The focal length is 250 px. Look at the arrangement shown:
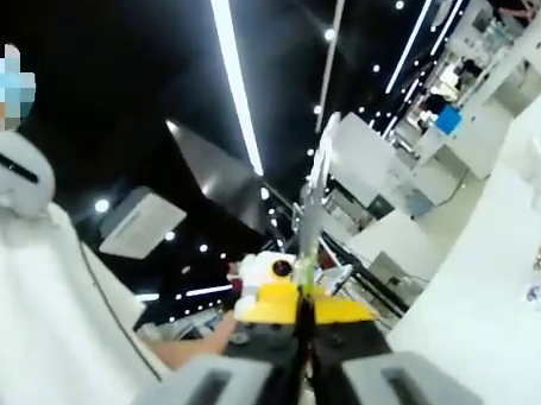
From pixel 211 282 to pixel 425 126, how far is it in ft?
19.682

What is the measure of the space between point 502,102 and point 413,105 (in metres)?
2.924

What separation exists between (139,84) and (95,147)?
29.42 inches

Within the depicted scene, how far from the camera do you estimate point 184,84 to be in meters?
2.163

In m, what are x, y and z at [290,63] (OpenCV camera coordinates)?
(0.211, -1.759, 2.802)

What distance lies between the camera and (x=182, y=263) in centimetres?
468.8

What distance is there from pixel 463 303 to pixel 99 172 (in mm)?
2874

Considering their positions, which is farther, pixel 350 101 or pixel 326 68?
pixel 350 101

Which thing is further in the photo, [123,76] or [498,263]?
[123,76]

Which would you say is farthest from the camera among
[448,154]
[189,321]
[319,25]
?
[189,321]

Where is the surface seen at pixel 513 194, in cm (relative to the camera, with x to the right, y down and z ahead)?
(57.8, -0.7, 38.5)

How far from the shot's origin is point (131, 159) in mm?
2371

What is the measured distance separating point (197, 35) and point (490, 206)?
7.796ft

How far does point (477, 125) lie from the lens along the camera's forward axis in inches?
70.87

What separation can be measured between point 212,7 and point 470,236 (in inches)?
75.72

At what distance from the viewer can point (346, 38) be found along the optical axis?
9.691 ft

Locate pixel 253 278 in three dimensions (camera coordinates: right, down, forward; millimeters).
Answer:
(-20, 83, 262)

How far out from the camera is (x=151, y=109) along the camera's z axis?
6.964 feet

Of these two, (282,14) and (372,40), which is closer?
(282,14)

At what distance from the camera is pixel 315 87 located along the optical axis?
350.0cm

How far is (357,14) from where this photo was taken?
2.621 m

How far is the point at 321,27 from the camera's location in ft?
8.305

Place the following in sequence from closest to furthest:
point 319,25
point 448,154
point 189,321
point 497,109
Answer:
point 497,109
point 319,25
point 448,154
point 189,321
